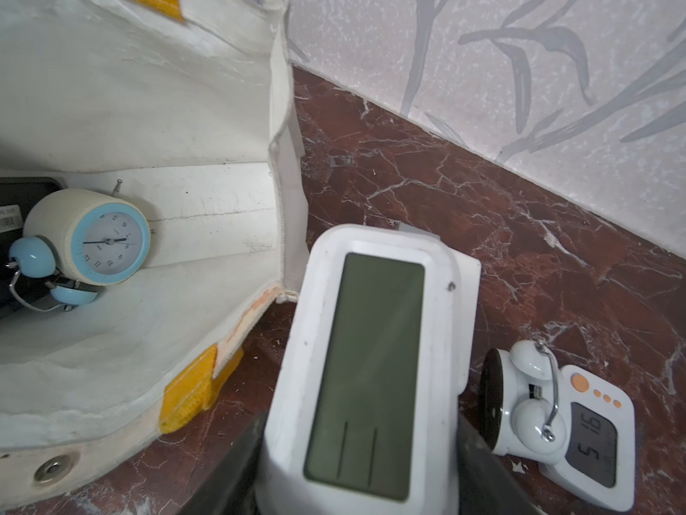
Looking through the camera, the marble table @ (531, 222) is about 43 centimeters away.
In this image, the depth of the twin-bell alarm clock @ (85, 237) is roughly 27 centimeters.
In this photo, of the orange-button clock @ (593, 428) and the digital alarm clock @ (365, 371), the one closer to the camera is the digital alarm clock.
The distance separating the digital alarm clock @ (365, 371) and the twin-bell alarm clock @ (85, 237) is roughly 31 centimeters.
From where the picture was taken, the canvas bag @ (108, 90) is about 24 centimeters away.
The depth at the small white bell clock @ (519, 401) is 22 centimeters.
